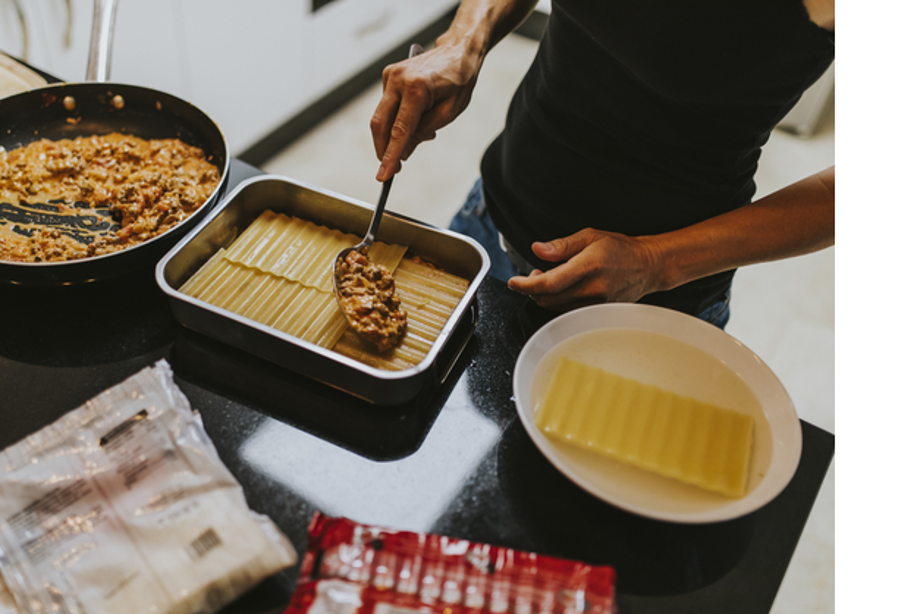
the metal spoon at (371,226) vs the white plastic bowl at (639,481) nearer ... white plastic bowl
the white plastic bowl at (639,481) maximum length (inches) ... 9
